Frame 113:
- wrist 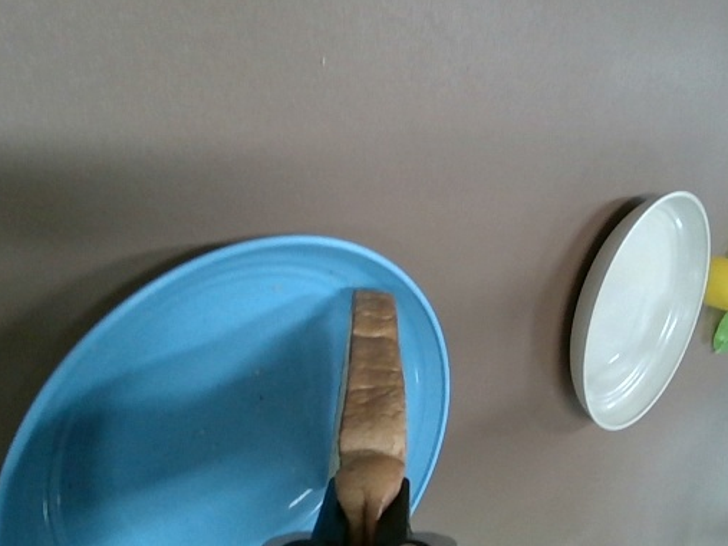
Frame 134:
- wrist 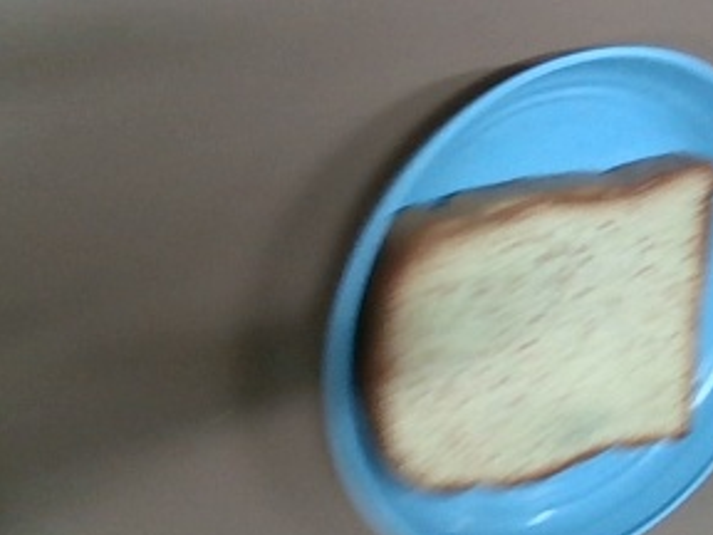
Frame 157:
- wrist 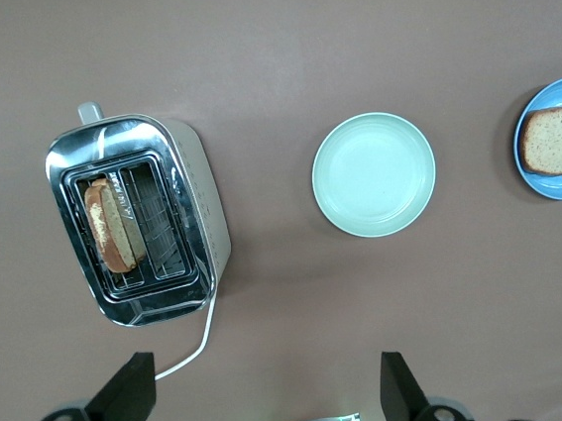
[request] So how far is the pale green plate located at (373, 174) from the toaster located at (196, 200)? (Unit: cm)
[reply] Somewhere around 30.0 centimetres.
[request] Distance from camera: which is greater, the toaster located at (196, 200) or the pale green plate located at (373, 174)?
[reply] Looks like the pale green plate.
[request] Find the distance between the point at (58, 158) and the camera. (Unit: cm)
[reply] Approximately 43.4 centimetres.
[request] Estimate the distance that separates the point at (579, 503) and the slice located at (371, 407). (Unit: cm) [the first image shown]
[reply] My estimate is 42.2 centimetres.
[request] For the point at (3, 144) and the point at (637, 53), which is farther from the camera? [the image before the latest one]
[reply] The point at (637, 53) is farther.
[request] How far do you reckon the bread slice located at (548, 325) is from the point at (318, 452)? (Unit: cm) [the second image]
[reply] Approximately 9.0 centimetres.
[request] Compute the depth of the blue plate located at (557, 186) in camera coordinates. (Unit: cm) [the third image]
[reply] It's about 62.6 centimetres away.
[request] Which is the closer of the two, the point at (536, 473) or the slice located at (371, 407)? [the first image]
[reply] The slice located at (371, 407), it seems.
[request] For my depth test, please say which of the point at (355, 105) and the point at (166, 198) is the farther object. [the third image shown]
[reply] I think the point at (355, 105).
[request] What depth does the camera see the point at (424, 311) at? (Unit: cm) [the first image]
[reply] Looks like 26.7 centimetres.
